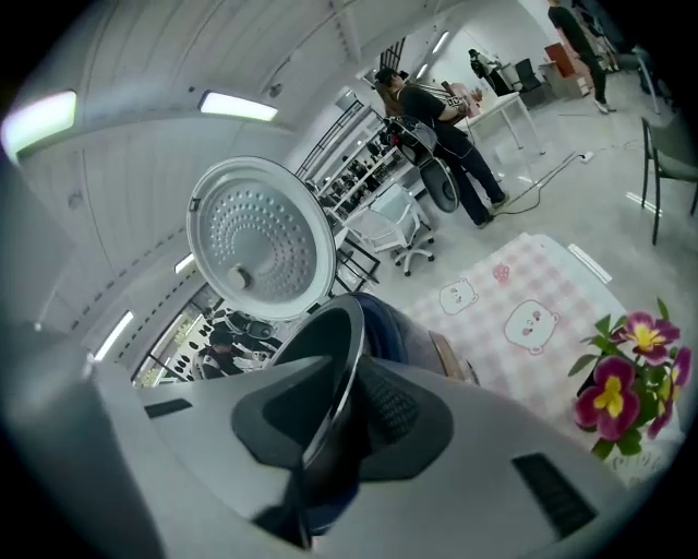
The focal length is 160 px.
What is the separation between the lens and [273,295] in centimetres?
27.9

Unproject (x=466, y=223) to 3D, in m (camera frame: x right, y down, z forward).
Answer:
(1.256, -0.567, 1.488)

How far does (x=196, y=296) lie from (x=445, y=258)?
5323 mm

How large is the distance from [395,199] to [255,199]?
1.837 m

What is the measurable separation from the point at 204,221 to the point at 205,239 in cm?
3.5

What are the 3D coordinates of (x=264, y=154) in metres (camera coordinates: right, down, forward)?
(-1.710, -2.500, 2.702)

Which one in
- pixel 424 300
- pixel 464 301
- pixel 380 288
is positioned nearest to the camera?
pixel 464 301

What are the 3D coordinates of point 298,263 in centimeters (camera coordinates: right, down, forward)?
(-7.4, -1.9, 24.0)

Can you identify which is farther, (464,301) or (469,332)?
(464,301)

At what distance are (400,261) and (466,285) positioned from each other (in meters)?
1.770

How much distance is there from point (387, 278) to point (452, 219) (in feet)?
3.486

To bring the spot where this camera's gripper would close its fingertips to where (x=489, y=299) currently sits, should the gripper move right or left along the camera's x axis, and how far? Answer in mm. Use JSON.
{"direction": "right", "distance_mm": 272}

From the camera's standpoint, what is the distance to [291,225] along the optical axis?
21.0 centimetres

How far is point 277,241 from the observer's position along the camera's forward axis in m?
0.225

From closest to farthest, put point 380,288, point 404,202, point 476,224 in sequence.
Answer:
point 476,224
point 404,202
point 380,288

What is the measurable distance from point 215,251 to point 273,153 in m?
4.041

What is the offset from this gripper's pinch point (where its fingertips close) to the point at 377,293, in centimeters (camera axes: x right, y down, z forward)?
(37.4, 15.1, 189.2)

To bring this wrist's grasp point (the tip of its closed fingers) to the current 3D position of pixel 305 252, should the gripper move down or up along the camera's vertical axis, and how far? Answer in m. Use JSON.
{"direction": "up", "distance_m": 0.087}

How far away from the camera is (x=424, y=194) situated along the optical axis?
268.2 centimetres

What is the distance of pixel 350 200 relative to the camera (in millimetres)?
3875

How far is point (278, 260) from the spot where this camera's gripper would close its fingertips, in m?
0.184

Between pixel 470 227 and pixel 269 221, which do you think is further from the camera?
pixel 470 227

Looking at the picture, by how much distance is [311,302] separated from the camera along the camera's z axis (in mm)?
257

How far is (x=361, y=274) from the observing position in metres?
2.575

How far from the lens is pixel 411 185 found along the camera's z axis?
2.998 metres

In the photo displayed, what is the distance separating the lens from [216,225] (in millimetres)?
217

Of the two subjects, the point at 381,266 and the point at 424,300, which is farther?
the point at 381,266
